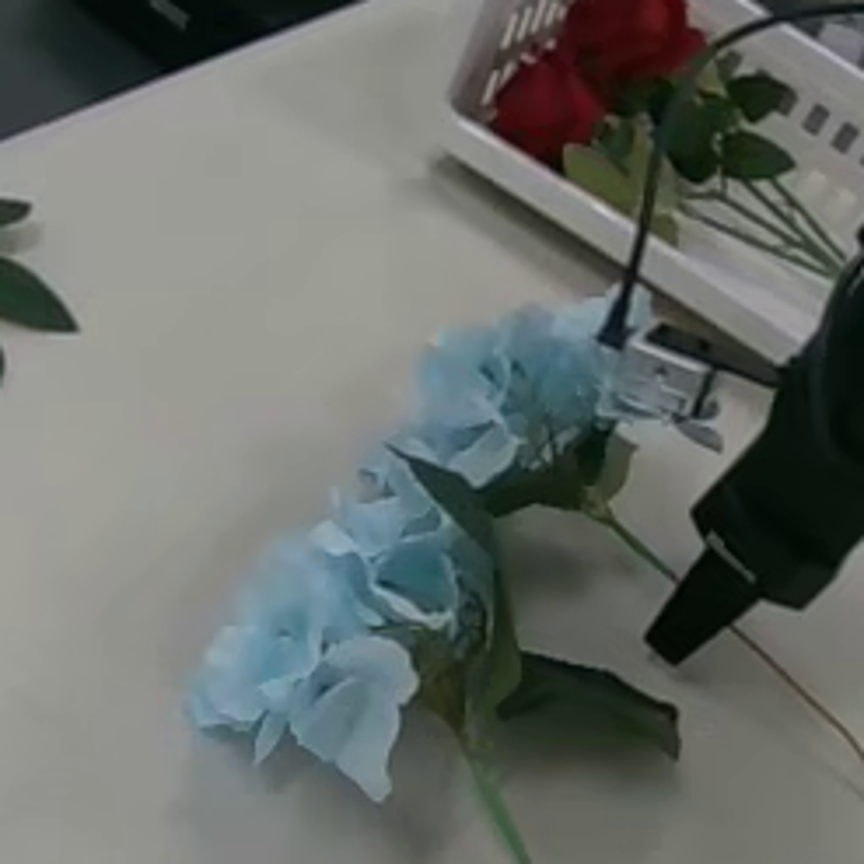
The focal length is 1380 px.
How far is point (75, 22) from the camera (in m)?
2.367
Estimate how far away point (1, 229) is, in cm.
66.0
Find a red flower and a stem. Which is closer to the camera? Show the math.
Red flower: pixel (550, 103), depth ≈ 86.7 cm
Stem: pixel (505, 823), depth ≈ 52.9 cm
Depths: 52.9 < 86.7
Answer: stem
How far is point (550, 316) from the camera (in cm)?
63.5
